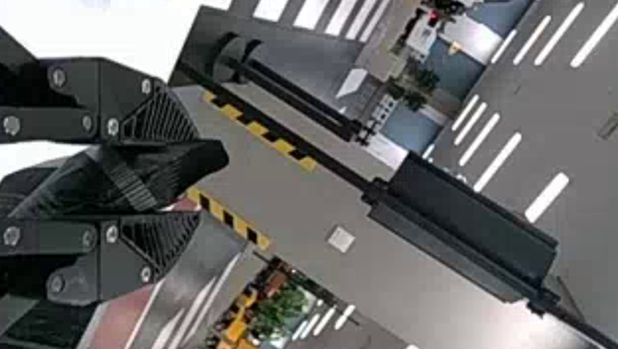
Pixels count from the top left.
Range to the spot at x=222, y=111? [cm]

250.3 centimeters

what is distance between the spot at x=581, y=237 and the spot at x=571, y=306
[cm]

66.2 centimeters

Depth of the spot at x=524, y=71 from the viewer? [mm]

7920 millimeters

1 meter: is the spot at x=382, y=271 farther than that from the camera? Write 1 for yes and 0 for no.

1

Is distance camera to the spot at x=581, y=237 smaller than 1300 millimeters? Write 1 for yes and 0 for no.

0

